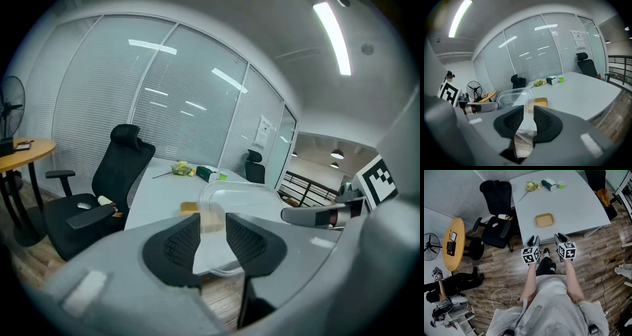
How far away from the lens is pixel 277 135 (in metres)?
1.766

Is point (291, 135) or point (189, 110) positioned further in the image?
point (291, 135)

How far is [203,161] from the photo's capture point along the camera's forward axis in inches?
46.58

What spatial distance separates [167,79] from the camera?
2.442 feet

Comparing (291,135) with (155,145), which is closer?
(155,145)

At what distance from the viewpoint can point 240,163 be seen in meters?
1.455

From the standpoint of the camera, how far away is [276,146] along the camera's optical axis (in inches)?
72.28

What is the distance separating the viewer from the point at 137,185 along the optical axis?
896 mm

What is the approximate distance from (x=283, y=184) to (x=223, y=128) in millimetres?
2566

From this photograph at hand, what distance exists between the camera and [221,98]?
1038 millimetres

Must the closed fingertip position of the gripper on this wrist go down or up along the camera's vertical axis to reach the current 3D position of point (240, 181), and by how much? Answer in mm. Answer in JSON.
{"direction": "down", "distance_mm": 94}

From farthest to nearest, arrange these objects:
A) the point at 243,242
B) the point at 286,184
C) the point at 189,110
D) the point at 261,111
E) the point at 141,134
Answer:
the point at 286,184 → the point at 261,111 → the point at 189,110 → the point at 141,134 → the point at 243,242

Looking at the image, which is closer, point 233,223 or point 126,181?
point 233,223

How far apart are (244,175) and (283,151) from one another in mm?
1344

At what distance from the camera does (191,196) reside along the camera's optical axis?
467 mm

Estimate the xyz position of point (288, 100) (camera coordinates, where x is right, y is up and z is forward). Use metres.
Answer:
(1.686, 1.454, 1.583)

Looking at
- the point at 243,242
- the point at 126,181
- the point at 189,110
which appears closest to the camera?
the point at 243,242

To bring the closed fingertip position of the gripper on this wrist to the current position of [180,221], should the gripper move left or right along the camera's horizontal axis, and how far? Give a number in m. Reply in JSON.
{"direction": "left", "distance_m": 0.038}

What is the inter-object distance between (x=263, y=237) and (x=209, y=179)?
0.643 m

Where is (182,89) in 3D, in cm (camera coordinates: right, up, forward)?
(-28.5, 78.7, 83.9)

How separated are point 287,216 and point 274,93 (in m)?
2.194

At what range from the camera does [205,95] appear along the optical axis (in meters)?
0.952

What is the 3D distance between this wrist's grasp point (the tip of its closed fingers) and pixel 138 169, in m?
0.692

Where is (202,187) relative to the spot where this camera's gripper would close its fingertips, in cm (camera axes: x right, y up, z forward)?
(-6.0, -7.3, 49.1)

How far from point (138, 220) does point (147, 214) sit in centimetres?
3.8

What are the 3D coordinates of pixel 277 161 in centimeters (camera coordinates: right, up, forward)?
(153.9, 13.1, 202.5)

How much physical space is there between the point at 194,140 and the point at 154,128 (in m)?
0.439
